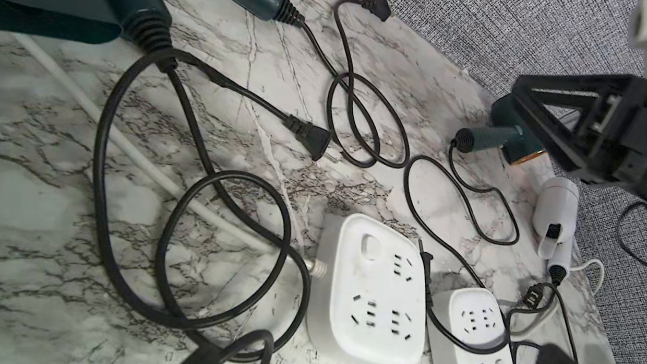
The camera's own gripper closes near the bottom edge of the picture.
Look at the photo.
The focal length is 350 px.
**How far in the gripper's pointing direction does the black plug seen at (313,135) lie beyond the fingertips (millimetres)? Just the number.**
203

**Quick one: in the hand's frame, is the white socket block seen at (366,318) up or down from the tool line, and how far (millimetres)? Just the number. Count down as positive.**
108

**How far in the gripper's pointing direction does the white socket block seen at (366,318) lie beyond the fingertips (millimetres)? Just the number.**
106

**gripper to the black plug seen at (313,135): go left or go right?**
left

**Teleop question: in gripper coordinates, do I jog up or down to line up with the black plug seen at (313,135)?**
down

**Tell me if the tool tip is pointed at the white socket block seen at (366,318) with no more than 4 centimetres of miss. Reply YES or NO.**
NO

